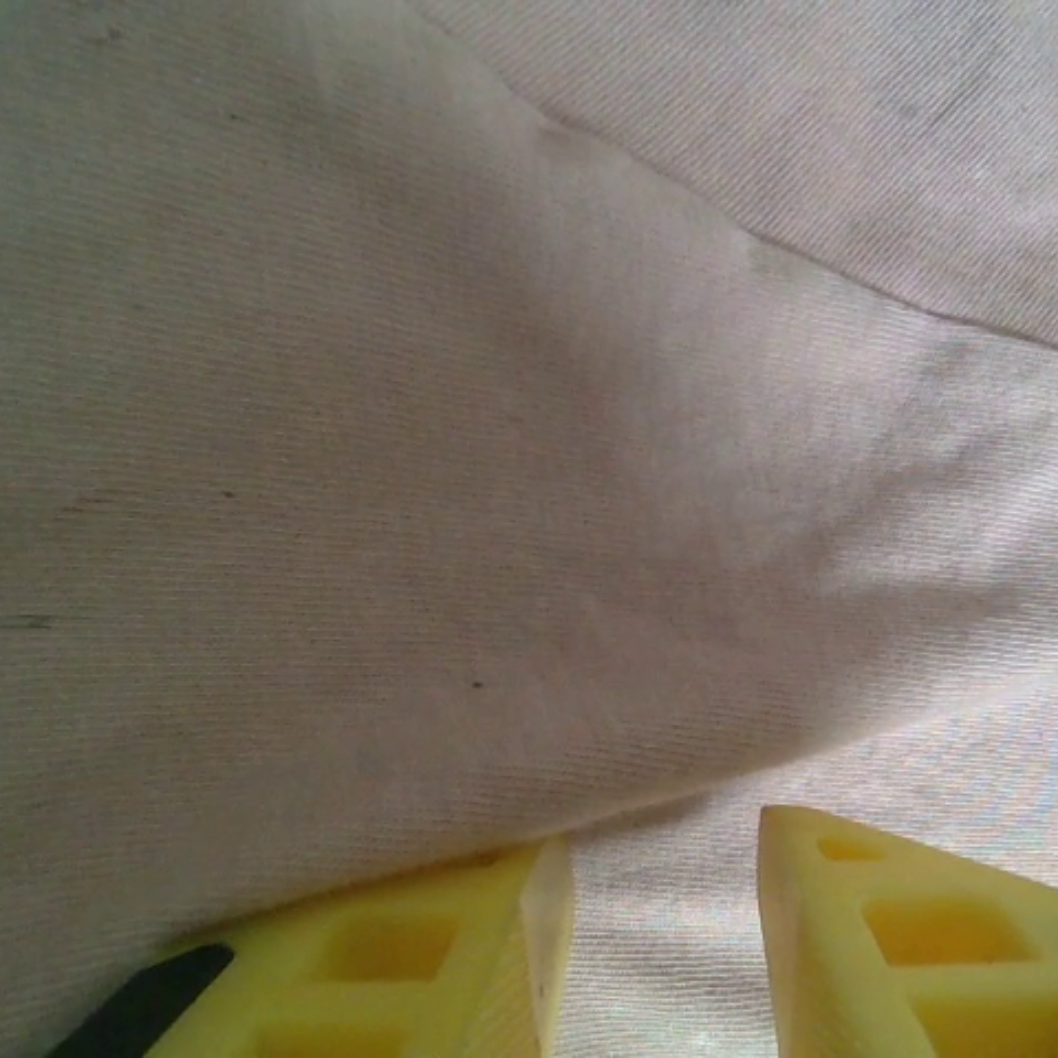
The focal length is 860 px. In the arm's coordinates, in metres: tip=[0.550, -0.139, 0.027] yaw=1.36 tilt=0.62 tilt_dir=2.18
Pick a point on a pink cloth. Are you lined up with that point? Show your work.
Pink cloth: pixel (594, 441)
Where the gripper would land if it went straight down: (640, 829)
Gap right in the image ≈ -0.006 m
Gap up in the image ≈ 0.045 m
Image right, in the arm's axes = (cos(yaw), sin(yaw)) = (cos(1.36), sin(1.36)) = (0.209, 0.978)
Image up, in the arm's axes = (-sin(yaw), cos(yaw)) = (-0.978, 0.209)
Move = gap right × image right + gap up × image up = -0.006 × (0.209, 0.978) + 0.045 × (-0.978, 0.209) = (-0.045, 0.004) m
Target = tip + move = (0.550, -0.139) + (-0.045, 0.004) = (0.505, -0.135) m
Distance to move = √((-0.045)² + 0.004²) = 0.045 m
Lined up (within 0.02 m)? 0.045 ≥ 0.02, so no
